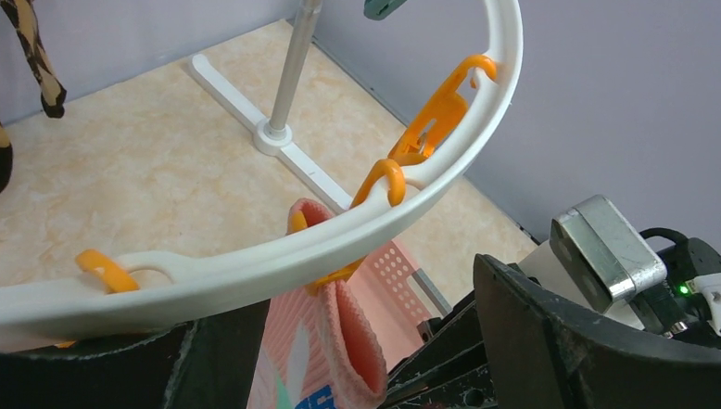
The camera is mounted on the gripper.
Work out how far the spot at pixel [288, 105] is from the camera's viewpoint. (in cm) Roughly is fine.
58
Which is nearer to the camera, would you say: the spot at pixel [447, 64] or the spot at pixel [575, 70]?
spot at pixel [575, 70]
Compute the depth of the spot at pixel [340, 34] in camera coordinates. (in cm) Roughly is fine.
87
